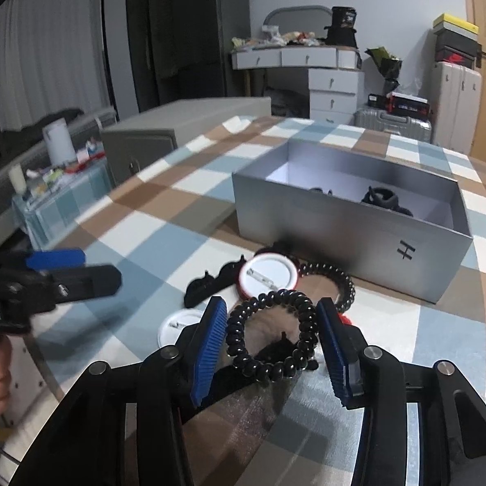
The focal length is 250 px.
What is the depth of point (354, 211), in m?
0.158
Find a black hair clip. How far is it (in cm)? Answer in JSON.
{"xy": [204, 286], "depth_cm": 17.5}
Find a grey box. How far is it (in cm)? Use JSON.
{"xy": [414, 255], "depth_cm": 15.1}
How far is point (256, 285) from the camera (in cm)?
17.4
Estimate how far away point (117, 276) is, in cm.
12.4
